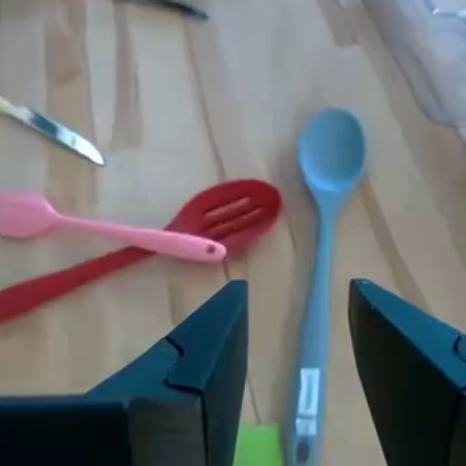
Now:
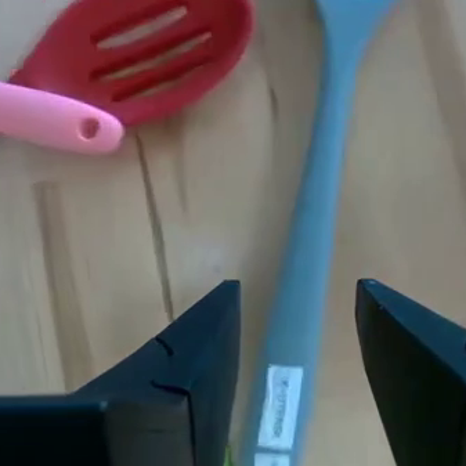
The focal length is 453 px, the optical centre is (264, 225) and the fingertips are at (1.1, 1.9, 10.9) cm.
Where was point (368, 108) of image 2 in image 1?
[342, 243]
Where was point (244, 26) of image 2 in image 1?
[278, 204]
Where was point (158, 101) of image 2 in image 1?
[235, 240]
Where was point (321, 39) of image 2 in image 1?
[316, 211]
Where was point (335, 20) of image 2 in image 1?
[322, 202]
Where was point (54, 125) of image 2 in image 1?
[191, 248]
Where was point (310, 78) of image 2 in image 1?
[311, 230]
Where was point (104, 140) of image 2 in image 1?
[217, 255]
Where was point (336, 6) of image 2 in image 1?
[322, 195]
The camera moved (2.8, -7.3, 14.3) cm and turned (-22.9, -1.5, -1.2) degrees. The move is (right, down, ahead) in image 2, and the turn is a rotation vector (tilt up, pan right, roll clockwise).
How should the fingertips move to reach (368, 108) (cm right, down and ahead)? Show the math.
In image 1: (342, 243)
Lens distortion: small
Without the rotation = (342, 243) rotated by (22.9, 1.5, 1.2) degrees = (362, 56)
Shift in y = 56 - 108 = -52 px
Pixels from centre = 56 - 225 = -169 px
Depth = (focal length * move down - pixels from centre * move ahead) / shift = (453 * (-7.3) - (-169) * 14.3) / (-52) = (-3306.9 - (-2416.7)) / (-52) = -890.2 / (-52) = 17.1 cm
Right of the camera = (x - centre x) * depth / focal length = (368 - 264) * 17.1 / 453 = 3.9 cm
Down from the camera = (y - centre y) * depth / focal length = (108 - 225) * 17.1 / 453 = -4.4 cm
From the fingertips = (right, down, depth) - fingertips = (3.9, -4.4, 17.1) - (1.1, 1.9, 10.9) = (2.8, -6.3, 6.2) cm
Would the fingertips close on that exact spot? no
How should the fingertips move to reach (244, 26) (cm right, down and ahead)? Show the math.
In image 1: (278, 204)
Lens distortion: small
Without the rotation = (278, 204) rotated by (22.9, 1.5, 1.2) degrees = (295, 9)
Shift in x = 295 - 244 = 51 px
Pixels from centre = 295 - 264 = 31 px
Depth = (focal length * move right - pixels from centre * move ahead) / shift = (453 * 2.8 - 31 * 14.3) / 51 = (1268.4 - 443.3) / 51 = 825.1 / 51 = 16.2 cm
Right of the camera = (x - centre x) * depth / focal length = (244 - 264) * 16.2 / 453 = -0.7 cm
Down from the camera = (y - centre y) * depth / focal length = (26 - 225) * 16.2 / 453 = -7.1 cm
From the fingertips = (right, down, depth) - fingertips = (-0.7, -7.1, 16.2) - (1.1, 1.9, 10.9) = (-1.8, -9.0, 5.3) cm
Would the fingertips close on that exact spot? no
